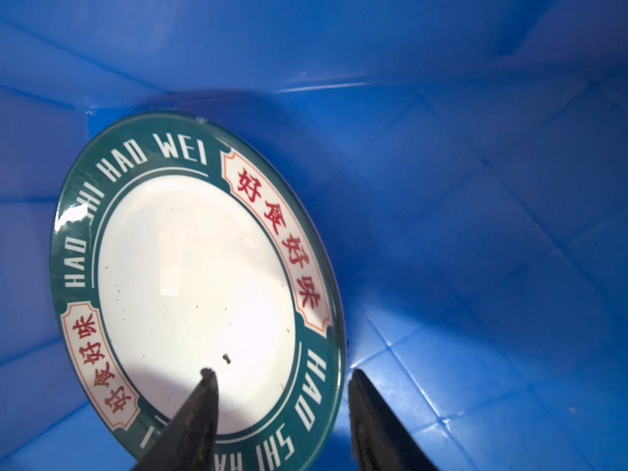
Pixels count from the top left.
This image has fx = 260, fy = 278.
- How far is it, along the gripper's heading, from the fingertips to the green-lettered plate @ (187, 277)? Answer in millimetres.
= 63
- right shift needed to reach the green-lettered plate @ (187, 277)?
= No.
